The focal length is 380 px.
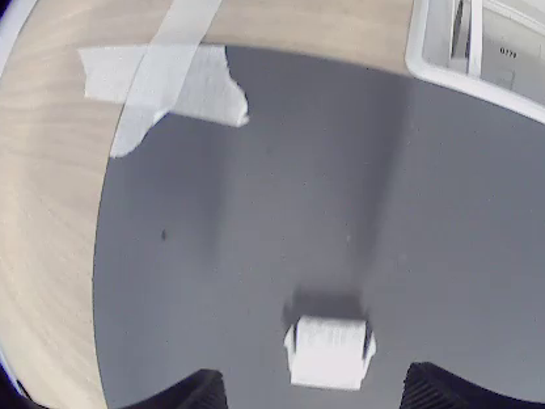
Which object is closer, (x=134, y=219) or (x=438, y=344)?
(x=438, y=344)

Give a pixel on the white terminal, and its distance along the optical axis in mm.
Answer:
(330, 349), 113 mm

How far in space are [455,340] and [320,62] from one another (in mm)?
114

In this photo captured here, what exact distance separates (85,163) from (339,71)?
124mm

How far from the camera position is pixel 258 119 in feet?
0.430

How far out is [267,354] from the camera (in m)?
0.127

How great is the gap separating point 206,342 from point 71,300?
3.55 inches

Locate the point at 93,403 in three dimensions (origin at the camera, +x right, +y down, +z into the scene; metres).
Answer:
(-0.132, 0.135, 0.155)

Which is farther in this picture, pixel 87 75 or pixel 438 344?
pixel 87 75

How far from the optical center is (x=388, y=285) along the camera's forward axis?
11.8 centimetres

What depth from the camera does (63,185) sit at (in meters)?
0.157

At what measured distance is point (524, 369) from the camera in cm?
10.2

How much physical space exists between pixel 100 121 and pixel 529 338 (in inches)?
8.41

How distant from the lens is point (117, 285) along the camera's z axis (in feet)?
0.474

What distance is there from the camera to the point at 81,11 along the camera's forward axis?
0.551ft

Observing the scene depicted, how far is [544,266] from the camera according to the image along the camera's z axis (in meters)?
0.103

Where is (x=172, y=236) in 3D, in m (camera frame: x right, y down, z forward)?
(-0.039, 0.013, 0.138)
